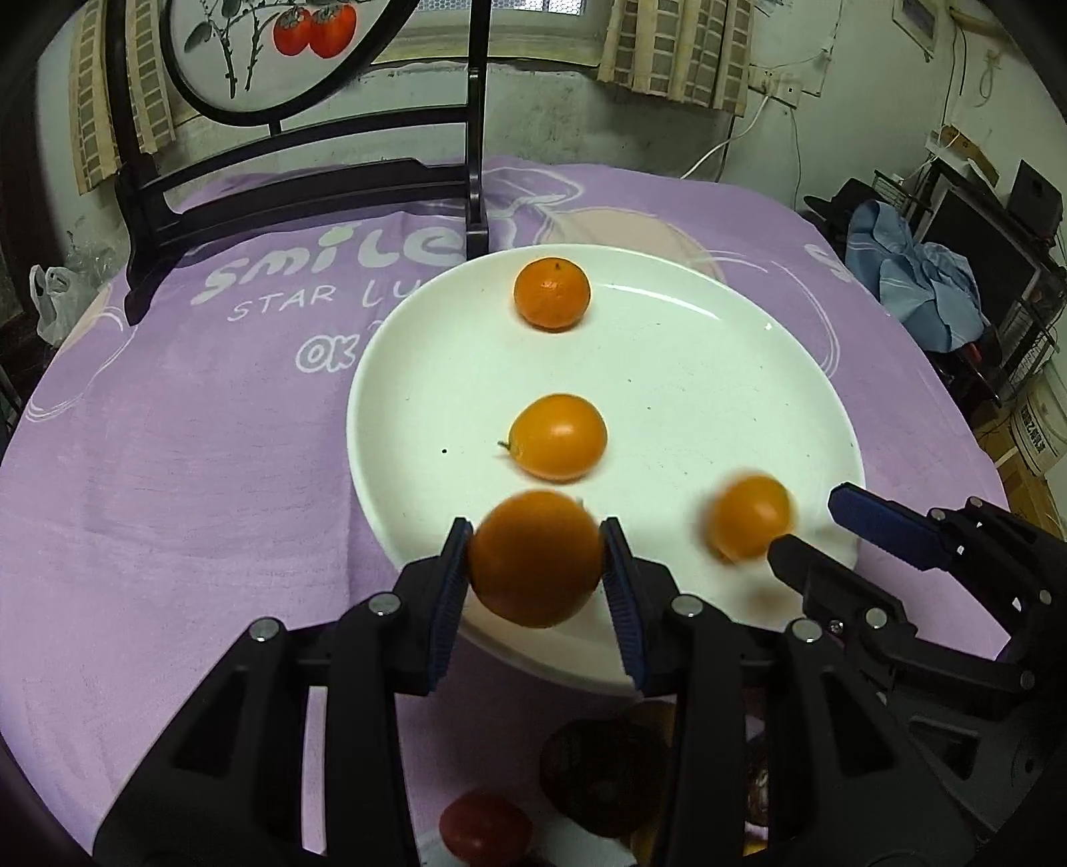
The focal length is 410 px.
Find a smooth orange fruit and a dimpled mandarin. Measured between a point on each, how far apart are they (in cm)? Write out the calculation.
Smooth orange fruit: pixel (559, 437), depth ≈ 15.8 cm
Dimpled mandarin: pixel (552, 294), depth ≈ 21.7 cm
Gap in the image plane ≈ 7.6 cm
Depth gap = 21.7 − 15.8 = 5.9 cm
Total distance = √(gap in the image plane² + depth gap²) = √(7.6² + 5.9²) = 9.6 cm
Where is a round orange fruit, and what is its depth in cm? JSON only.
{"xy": [535, 559], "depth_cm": 9.4}
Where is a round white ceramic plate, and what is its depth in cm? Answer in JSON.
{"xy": [701, 347], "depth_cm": 24.1}
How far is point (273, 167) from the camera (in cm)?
68.8
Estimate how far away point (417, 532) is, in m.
0.140
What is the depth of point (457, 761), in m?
0.106
